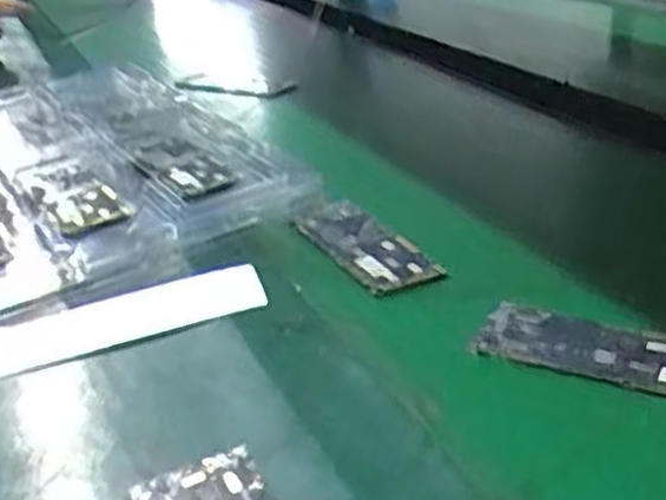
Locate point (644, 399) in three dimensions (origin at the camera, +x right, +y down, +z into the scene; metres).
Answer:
(0.128, 0.061, 0.356)

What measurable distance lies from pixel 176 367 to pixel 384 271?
12.7cm

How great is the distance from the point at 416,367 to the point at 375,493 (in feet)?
0.287

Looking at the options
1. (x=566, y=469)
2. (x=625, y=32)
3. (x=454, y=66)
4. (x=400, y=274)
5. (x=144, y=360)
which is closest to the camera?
(x=566, y=469)

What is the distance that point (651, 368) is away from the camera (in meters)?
0.369

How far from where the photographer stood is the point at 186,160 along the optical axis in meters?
0.583

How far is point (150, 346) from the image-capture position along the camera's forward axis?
41.3 cm

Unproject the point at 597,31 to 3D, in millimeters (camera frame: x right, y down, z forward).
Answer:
(340, -281, 1116)

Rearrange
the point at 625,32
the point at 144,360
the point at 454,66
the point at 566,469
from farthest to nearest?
the point at 625,32 > the point at 454,66 > the point at 144,360 > the point at 566,469

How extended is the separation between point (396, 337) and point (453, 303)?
4.3cm

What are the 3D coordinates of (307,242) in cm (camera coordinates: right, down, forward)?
(-1.5, -0.4, 51.3)

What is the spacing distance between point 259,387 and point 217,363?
29 millimetres

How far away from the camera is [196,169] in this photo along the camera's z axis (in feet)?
1.870

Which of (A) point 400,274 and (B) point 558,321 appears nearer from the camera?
(B) point 558,321

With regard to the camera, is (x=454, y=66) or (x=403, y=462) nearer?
(x=403, y=462)

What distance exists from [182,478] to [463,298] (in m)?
0.180

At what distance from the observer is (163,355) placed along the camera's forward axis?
0.408 m

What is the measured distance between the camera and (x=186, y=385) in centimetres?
38.6

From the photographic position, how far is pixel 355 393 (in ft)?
1.199

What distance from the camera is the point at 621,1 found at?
1.064m

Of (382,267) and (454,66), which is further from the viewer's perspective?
(454,66)

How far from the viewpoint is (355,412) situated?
354 millimetres
